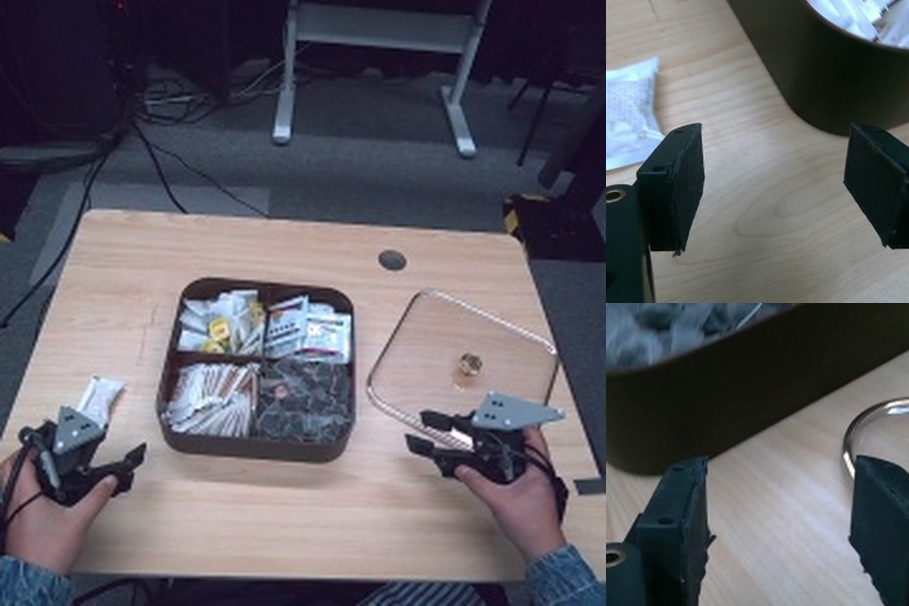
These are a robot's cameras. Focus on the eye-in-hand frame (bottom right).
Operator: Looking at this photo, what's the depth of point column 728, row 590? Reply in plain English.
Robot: It's 6.0 inches away.
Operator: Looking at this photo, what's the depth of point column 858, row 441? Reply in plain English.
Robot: It's 8.0 inches away.
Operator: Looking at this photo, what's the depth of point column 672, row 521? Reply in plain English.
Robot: It's 2.8 inches away.
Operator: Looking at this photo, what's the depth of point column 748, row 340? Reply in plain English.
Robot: It's 6.7 inches away.
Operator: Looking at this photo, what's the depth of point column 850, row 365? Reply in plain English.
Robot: It's 8.8 inches away.
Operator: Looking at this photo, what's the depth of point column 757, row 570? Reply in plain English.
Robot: It's 6.2 inches away.
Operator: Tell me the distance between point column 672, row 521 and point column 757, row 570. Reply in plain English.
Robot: I'd say 3.7 inches.
